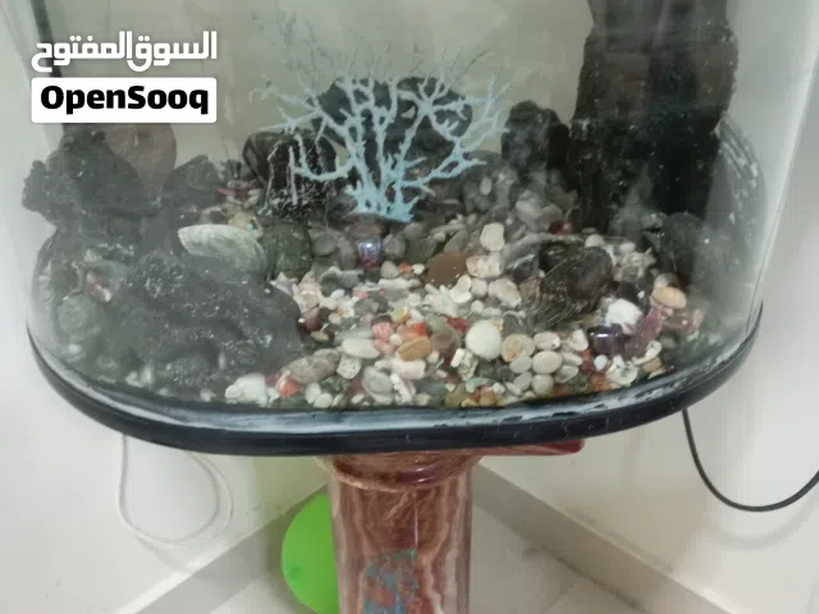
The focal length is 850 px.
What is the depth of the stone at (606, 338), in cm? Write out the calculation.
Edges: (587, 337), (626, 337)
Physical size ~ 3.3 cm
Apparent size = 626 - 587 = 39 px
Depth = focal length * physical size / apparent size = 850 * 3.3 / 39 = 71.9 cm
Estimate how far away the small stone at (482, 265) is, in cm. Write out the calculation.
Edges: (466, 265), (501, 265)
Physical size ~ 3.1 cm
Apparent size = 501 - 466 = 35 px
Depth = focal length * physical size / apparent size = 850 * 3.1 / 35 = 75.3 cm
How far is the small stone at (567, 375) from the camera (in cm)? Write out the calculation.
Edges: (554, 379), (579, 366)
Physical size ~ 2.2 cm
Apparent size = sqrt((579 - 554)**2 + (379 - 366)**2) = 28 px
Depth = focal length * physical size / apparent size = 850 * 2.2 / 28 = 66.8 cm
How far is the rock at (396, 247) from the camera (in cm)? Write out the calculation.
Edges: (395, 234), (395, 261)
Physical size ~ 2.6 cm
Apparent size = 261 - 234 = 27 px
Depth = focal length * physical size / apparent size = 850 * 2.6 / 27 = 81.9 cm
